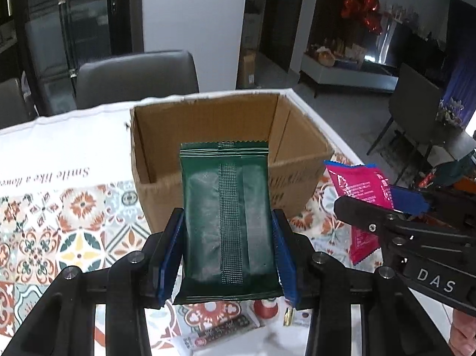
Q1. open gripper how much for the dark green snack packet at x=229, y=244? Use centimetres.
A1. 4.2

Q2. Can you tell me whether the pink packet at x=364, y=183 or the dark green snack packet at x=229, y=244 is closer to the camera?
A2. dark green snack packet

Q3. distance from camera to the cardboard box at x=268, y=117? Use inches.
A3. 15.1

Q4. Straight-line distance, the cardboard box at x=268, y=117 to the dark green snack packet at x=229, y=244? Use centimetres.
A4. 30.9

